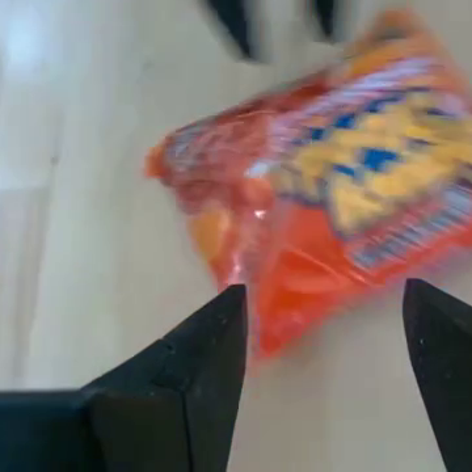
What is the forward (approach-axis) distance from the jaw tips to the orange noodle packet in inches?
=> 2.3 inches
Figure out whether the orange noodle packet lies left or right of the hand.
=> Right
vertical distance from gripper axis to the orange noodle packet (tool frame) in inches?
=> Up 0.8 inches
